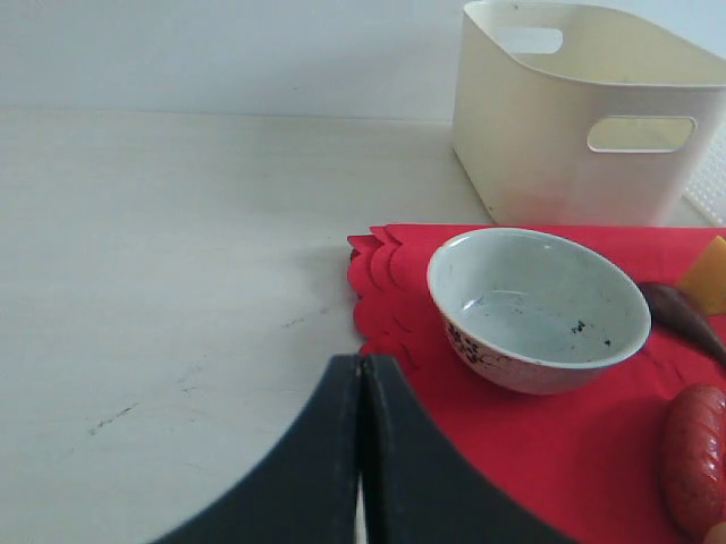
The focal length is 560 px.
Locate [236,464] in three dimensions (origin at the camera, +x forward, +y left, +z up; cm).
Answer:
(29.3, 6.5, -11.3)

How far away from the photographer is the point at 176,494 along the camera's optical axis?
279 mm

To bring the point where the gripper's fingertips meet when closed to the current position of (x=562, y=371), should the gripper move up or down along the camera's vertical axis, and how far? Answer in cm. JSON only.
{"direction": "down", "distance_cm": 2.9}

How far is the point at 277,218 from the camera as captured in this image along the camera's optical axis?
0.485 m

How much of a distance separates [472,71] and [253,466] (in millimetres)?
366

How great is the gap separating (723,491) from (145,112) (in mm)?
639

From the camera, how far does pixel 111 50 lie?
0.622m

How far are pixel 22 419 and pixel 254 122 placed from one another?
42.0 centimetres

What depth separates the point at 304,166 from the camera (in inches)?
22.26

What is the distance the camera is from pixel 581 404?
32.2 cm

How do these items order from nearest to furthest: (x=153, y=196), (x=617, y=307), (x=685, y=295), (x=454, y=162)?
(x=617, y=307), (x=685, y=295), (x=153, y=196), (x=454, y=162)

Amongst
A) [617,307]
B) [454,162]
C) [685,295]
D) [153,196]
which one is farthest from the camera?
[454,162]

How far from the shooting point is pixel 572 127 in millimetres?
392

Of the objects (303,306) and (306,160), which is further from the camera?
(306,160)

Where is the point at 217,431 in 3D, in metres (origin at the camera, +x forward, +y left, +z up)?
(0.308, 0.079, -0.101)

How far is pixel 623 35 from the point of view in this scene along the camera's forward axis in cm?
54.2

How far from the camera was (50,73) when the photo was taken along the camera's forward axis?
63.6 centimetres

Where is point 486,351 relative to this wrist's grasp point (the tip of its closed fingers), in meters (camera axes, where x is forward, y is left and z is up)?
(0.170, -0.063, -0.023)

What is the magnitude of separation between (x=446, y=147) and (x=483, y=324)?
11.61 inches

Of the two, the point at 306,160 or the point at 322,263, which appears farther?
the point at 306,160

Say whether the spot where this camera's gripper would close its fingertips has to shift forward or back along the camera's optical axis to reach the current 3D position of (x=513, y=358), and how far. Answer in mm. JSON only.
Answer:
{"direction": "forward", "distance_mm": 160}

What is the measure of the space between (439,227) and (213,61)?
35.0 centimetres

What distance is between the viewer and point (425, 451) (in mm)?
80

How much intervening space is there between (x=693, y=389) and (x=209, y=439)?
0.868 feet

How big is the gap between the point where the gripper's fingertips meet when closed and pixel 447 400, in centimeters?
21.3

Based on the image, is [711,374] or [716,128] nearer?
[711,374]

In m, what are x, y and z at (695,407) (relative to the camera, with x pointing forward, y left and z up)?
(0.293, -0.174, -0.084)
